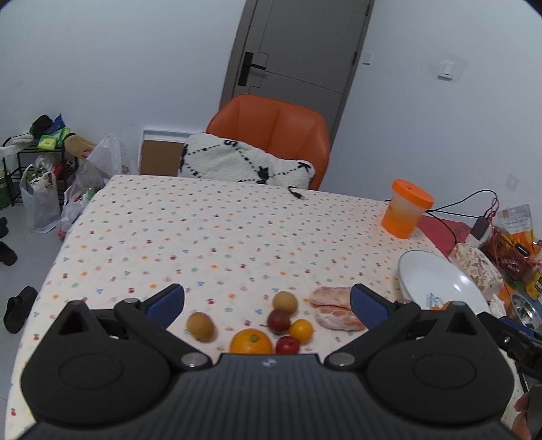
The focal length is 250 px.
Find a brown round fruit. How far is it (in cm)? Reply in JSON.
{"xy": [285, 301], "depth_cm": 25.2}
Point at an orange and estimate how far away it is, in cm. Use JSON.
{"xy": [251, 341], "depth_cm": 19.1}
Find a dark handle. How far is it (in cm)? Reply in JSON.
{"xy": [247, 61], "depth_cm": 132.1}
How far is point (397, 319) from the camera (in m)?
0.079
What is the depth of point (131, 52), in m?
1.093
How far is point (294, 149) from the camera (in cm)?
92.0
